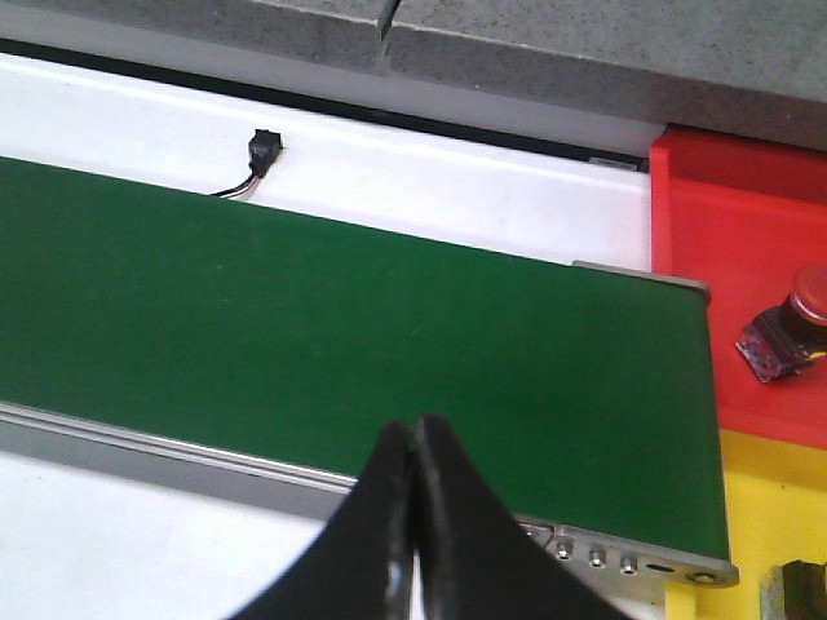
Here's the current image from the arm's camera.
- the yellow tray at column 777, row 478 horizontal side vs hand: Right
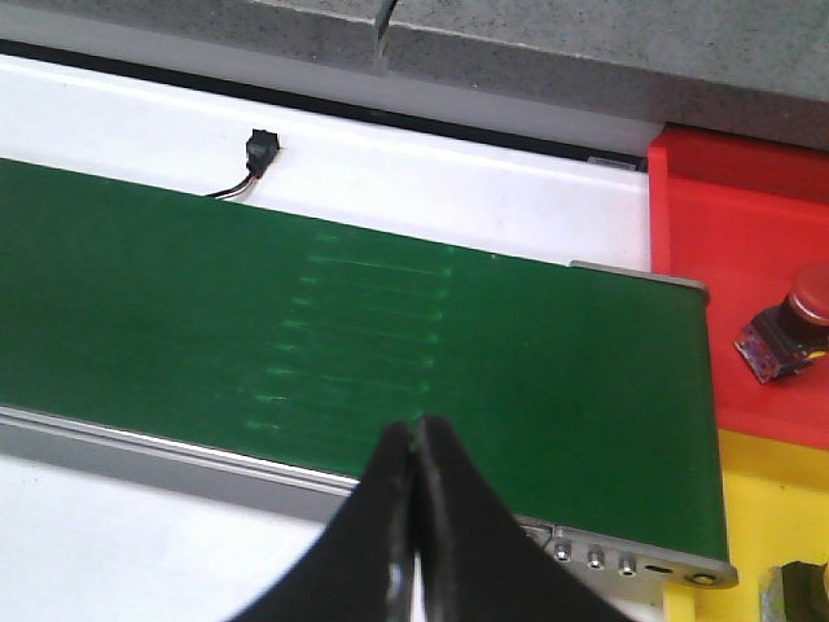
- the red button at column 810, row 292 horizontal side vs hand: Right
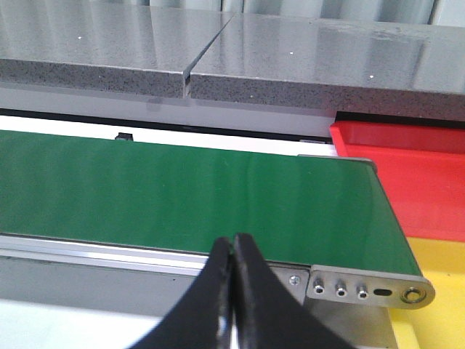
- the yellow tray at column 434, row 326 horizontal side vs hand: Right
